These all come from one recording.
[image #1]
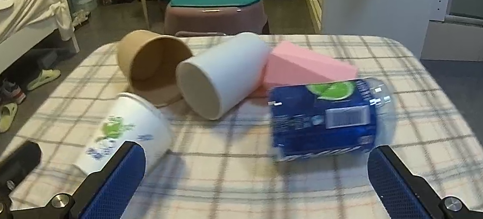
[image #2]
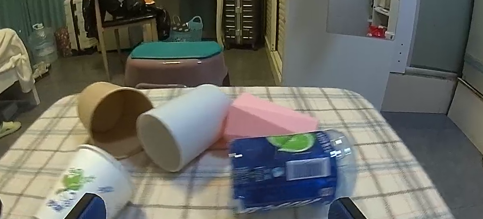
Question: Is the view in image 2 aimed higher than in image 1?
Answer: yes

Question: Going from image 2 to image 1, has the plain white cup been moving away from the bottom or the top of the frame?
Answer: the bottom

